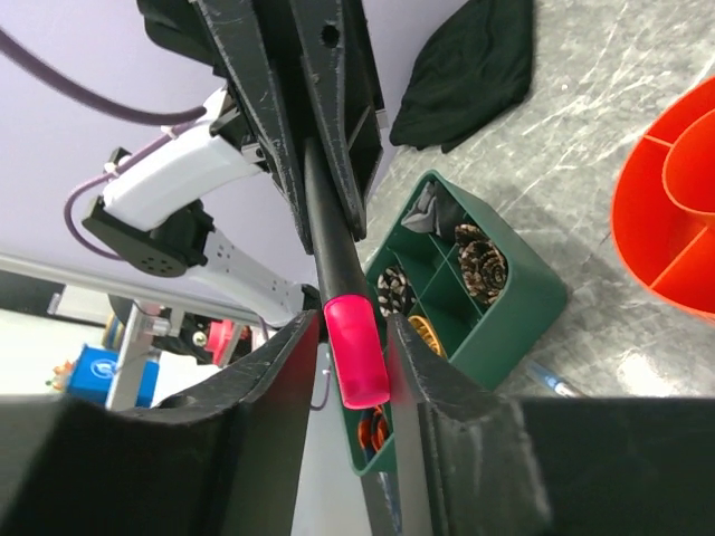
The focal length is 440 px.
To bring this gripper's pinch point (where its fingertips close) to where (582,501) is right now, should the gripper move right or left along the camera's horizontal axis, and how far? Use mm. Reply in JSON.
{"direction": "right", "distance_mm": 20}

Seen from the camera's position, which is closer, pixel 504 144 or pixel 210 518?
pixel 210 518

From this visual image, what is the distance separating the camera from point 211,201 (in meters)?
0.899

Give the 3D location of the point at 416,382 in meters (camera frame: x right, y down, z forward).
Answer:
(0.010, 0.023, 0.085)

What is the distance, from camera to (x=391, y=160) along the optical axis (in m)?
0.889

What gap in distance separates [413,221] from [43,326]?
11.777 ft

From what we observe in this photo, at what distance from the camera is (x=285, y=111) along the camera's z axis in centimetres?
17.7

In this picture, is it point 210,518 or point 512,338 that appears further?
point 512,338

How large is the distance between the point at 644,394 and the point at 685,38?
306 millimetres

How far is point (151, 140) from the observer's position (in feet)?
2.564

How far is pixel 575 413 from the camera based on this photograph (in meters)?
0.033

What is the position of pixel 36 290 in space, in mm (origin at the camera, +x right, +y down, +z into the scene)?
(-763, 59, 1006)

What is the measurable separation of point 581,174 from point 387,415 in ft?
1.093

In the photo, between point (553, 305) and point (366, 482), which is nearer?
point (553, 305)

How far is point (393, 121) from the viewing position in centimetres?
86.0

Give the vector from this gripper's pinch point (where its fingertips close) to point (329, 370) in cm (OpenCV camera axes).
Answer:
(-6.4, 17.9, 67.9)

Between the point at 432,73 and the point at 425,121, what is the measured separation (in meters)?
0.088

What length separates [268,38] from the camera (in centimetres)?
17.7

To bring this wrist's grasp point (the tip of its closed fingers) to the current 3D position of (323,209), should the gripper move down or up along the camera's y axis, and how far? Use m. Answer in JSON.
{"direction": "up", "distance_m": 0.039}

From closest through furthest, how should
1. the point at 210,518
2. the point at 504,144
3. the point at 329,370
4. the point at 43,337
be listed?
the point at 210,518
the point at 504,144
the point at 329,370
the point at 43,337

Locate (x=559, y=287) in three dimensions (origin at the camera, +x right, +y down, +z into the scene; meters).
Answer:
(0.178, 0.020, 0.402)

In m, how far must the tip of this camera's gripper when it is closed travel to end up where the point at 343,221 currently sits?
0.038

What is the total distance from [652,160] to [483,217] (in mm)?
175

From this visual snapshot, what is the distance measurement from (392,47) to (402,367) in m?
0.805

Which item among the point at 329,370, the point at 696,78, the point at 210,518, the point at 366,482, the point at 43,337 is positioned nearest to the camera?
the point at 210,518

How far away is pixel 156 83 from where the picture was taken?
0.730 meters

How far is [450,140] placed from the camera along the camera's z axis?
2.165 feet
